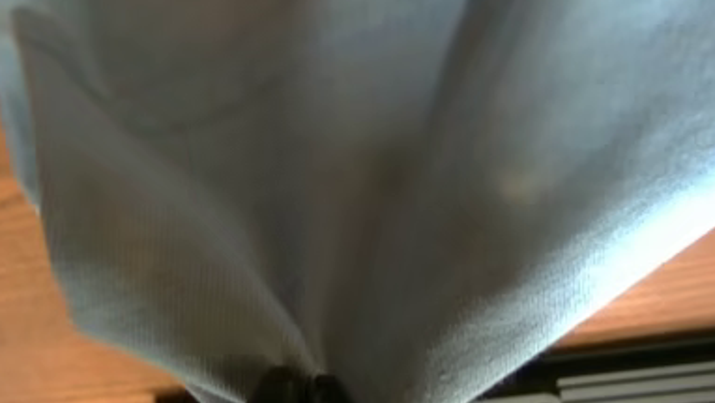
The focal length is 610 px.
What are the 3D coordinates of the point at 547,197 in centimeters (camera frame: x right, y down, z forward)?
(6.5, -0.1, 21.4)

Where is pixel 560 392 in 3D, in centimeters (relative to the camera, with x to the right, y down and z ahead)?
(11.2, 10.6, 35.1)

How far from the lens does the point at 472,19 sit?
18.8 centimetres

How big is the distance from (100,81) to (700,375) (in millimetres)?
333

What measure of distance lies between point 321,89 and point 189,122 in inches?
1.92

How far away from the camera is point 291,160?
21.4 centimetres

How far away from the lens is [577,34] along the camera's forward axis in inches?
7.40

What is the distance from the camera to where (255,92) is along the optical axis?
20.4 cm

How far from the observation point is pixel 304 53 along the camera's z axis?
0.639 feet

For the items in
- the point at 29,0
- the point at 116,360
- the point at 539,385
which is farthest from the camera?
the point at 116,360

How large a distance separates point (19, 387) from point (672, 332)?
404 millimetres

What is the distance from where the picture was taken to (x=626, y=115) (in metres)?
0.20

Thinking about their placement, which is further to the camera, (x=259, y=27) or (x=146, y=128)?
(x=146, y=128)

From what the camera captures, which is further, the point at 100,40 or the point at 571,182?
the point at 571,182

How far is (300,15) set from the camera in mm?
187

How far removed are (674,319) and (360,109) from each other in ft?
0.74

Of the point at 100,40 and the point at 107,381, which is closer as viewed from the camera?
the point at 100,40

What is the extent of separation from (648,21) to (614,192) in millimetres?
57

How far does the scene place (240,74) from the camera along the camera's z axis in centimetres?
20.0

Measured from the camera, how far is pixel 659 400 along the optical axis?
0.36 metres

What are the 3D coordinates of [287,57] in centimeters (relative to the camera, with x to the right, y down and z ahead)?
(-2.3, -4.7, 19.6)

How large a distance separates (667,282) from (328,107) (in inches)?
7.86

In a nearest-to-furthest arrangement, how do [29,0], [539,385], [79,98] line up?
[29,0], [79,98], [539,385]
